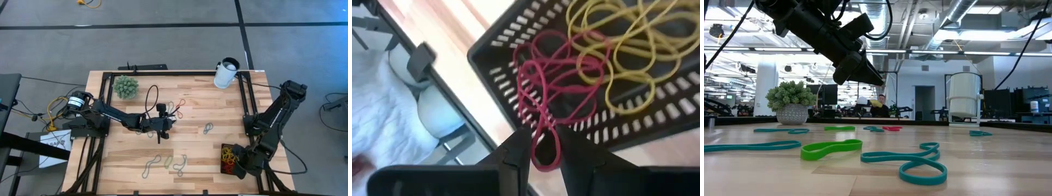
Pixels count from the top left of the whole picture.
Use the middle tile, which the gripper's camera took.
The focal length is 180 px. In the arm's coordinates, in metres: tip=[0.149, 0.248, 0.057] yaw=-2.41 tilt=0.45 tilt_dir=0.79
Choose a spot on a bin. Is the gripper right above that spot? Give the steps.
Bin: pixel (673, 116)
Going straight down, the gripper lands at: (569, 95)
Offset right in the picture ≈ 0.067 m
Offset up in the picture ≈ 0.012 m (as if seen from straight overhead; perspective puts the point's pixel below the landing spot)
Picture right, in the arm's axes = (cos(yaw), sin(yaw)) = (cos(-2.41), sin(-2.41)) = (-0.744, -0.668)
Picture up, in the arm's axes = (-sin(yaw), cos(yaw)) = (0.668, -0.744)
Move = offset right * picture right + offset up * picture up = 0.067 * (-0.744, -0.668) + 0.012 * (0.668, -0.744) = (-0.042, -0.054) m
New position = tip + move = (0.149, 0.248) + (-0.042, -0.054) = (0.107, 0.194) m
Distance to move = sqrt((-0.042)^2 + (-0.054)^2) = 0.068 m
Lined up (within 0.02 m)? 0.068 >= 0.02, so no
